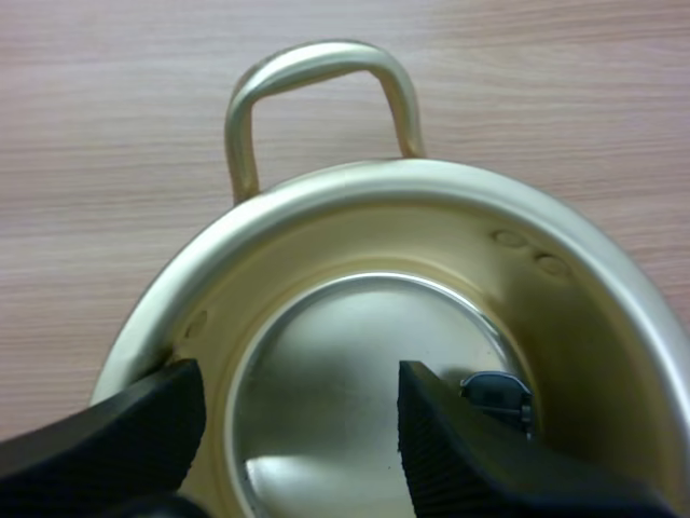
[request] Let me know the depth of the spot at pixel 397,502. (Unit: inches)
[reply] around 6.4 inches
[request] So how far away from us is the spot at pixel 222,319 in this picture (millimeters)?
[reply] around 138 millimeters
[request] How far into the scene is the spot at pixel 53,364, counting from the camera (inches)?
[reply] around 6.7 inches
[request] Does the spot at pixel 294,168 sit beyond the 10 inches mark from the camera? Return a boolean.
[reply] false
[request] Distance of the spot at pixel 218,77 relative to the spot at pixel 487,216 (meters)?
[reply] around 0.151 meters
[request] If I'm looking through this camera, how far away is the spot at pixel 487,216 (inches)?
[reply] around 4.7 inches
